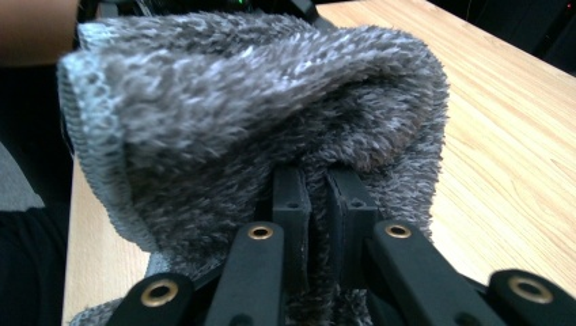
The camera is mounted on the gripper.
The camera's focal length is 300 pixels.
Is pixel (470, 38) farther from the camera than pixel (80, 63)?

yes

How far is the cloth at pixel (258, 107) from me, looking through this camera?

Roughly 7.4 cm.

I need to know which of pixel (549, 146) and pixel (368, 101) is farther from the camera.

The more distant is pixel (549, 146).

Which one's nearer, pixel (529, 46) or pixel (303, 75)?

Pixel (303, 75) is closer.

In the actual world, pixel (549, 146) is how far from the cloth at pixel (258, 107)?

35.6 cm

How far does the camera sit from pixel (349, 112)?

9.2 cm from the camera.

